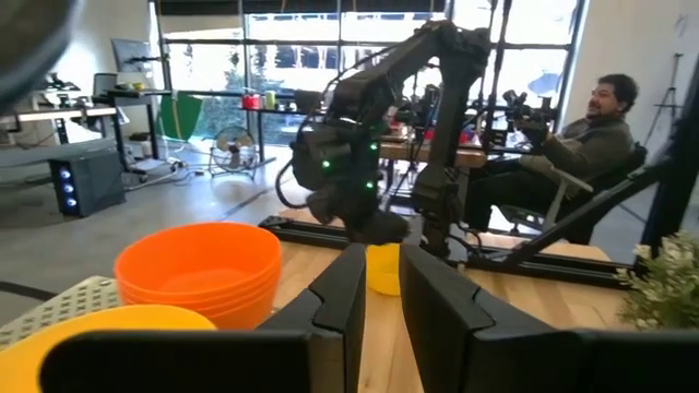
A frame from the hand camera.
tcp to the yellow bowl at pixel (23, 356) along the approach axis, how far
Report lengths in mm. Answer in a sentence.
The gripper's remaining advance to be level with the yellow bowl at pixel (23, 356) is 32 millimeters.
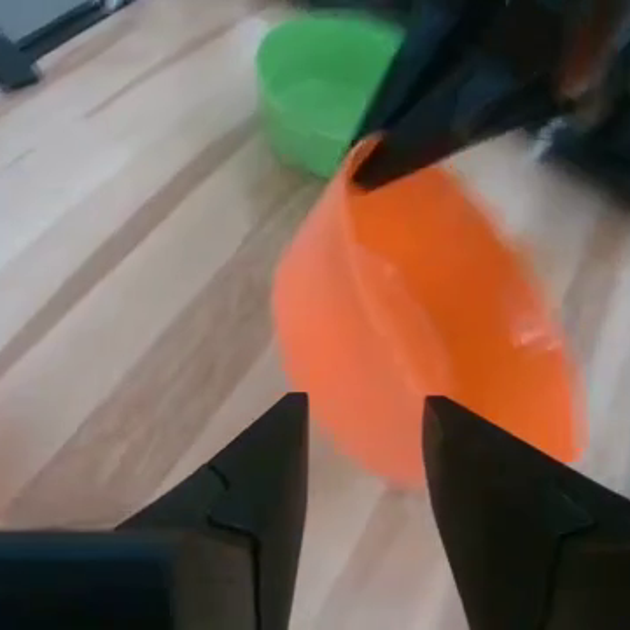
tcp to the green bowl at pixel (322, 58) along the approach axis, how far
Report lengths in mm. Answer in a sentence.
The gripper's remaining advance to be level with the green bowl at pixel (322, 58) is 335 millimeters.
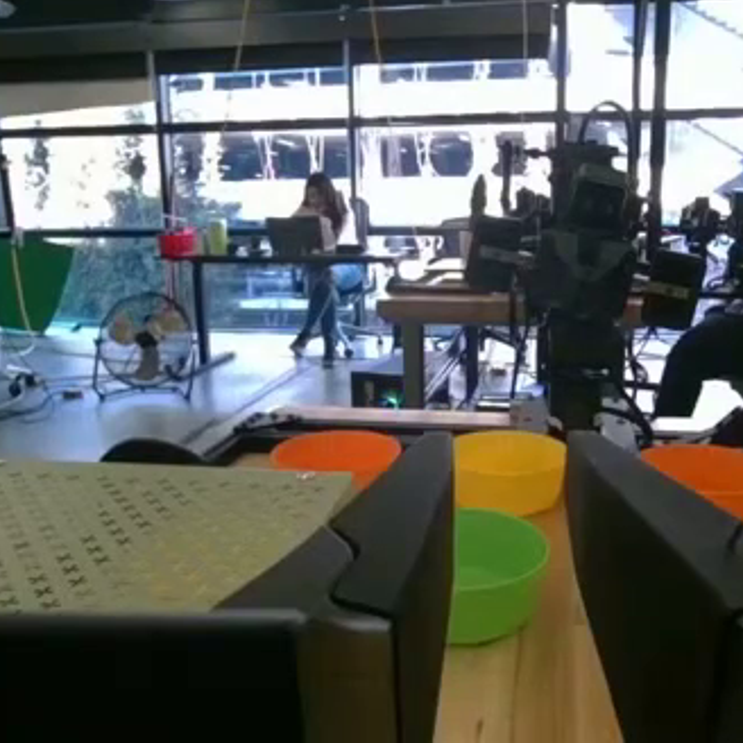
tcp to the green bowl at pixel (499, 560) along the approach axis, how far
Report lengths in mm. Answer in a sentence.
The gripper's remaining advance to be level with the green bowl at pixel (499, 560) is 342 millimeters.
